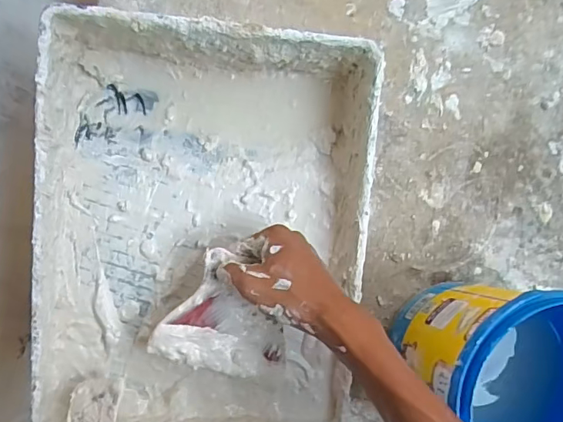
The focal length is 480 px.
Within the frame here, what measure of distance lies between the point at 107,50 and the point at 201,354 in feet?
0.952

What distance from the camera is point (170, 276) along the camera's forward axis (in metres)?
0.441

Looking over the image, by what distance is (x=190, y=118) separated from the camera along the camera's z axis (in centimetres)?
46.8

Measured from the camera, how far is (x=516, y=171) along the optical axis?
0.537 m

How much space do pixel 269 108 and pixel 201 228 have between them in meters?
0.137

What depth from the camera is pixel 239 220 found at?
45.4 cm

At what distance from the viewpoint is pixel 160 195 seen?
1.450 feet

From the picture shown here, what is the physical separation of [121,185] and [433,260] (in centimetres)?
32.5

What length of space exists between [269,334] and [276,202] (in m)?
0.123

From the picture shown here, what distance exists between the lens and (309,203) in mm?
463

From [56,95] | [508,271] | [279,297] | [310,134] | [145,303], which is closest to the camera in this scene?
[279,297]

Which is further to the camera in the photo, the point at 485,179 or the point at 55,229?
the point at 485,179

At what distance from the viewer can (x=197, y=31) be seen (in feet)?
1.312

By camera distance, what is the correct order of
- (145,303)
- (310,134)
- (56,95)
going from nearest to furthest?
1. (56,95)
2. (145,303)
3. (310,134)

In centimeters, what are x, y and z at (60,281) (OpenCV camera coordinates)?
(-19.7, 6.3, 41.8)

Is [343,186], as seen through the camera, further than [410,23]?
No

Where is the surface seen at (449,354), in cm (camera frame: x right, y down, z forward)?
(13.2, 11.4, 38.6)

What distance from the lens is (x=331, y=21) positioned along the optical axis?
50.9cm

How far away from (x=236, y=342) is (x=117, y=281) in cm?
12.3

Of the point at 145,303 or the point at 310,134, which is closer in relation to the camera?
the point at 145,303

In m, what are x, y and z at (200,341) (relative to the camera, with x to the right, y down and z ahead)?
(-0.069, 0.111, 0.403)

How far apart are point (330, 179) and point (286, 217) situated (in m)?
0.056

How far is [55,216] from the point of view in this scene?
0.399 metres
